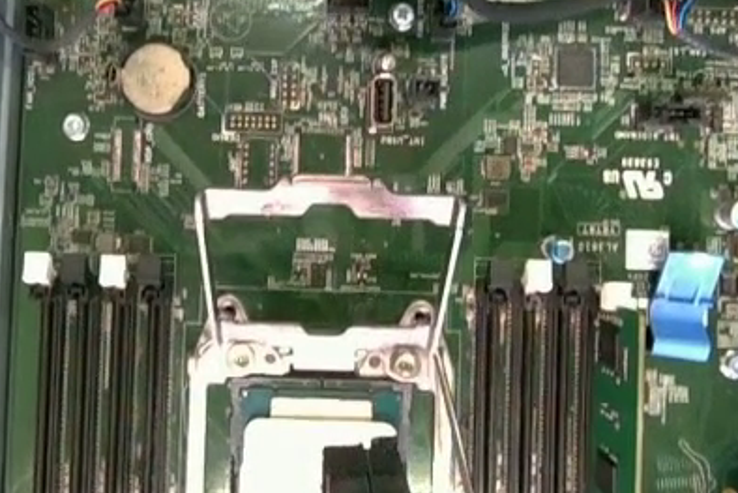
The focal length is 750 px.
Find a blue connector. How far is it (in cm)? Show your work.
Location: (684, 298)
Opposite edges: (676, 359), (691, 253)
Span in pixels = √((691 − 676)² + (359 − 253)²) = 107 px
True span ≈ 3.0 cm
Depth = focal length × true span ÷ span in pixels = 750 × 3.0 ÷ 107 = 21.0 cm
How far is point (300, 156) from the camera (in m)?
0.218
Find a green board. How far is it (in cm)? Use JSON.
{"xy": [534, 126], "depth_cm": 21.9}
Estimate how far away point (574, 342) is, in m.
0.210
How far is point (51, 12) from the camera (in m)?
0.217
